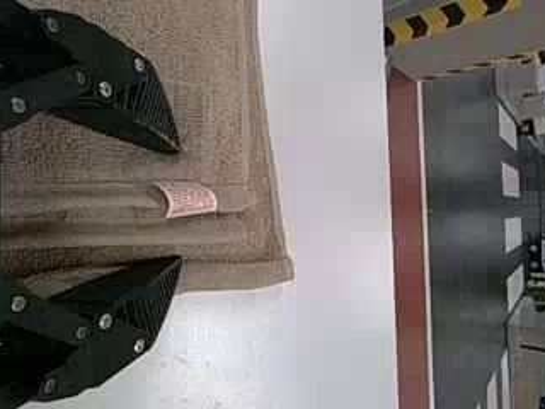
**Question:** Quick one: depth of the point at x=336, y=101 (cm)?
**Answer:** 34.7 centimetres

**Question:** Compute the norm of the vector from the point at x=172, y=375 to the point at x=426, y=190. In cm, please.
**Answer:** 302.0 centimetres

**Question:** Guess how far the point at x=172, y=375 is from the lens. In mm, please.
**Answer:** 213 millimetres

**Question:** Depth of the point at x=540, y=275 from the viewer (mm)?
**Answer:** 7468 millimetres

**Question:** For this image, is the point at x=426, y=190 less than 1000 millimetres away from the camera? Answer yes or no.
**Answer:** No

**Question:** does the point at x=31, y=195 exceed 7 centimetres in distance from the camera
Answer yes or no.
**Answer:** Yes

